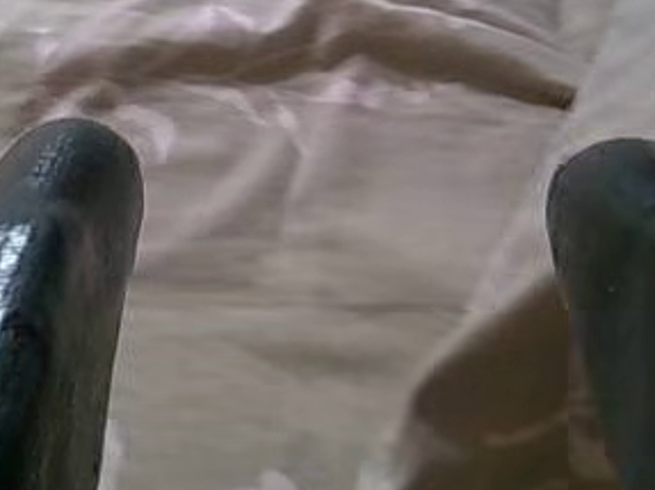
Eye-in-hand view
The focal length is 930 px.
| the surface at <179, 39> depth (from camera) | 332 mm |
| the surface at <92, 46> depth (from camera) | 327 mm |
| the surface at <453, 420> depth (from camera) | 229 mm |
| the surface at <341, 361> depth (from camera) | 270 mm |
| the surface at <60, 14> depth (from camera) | 336 mm |
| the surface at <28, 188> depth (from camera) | 79 mm |
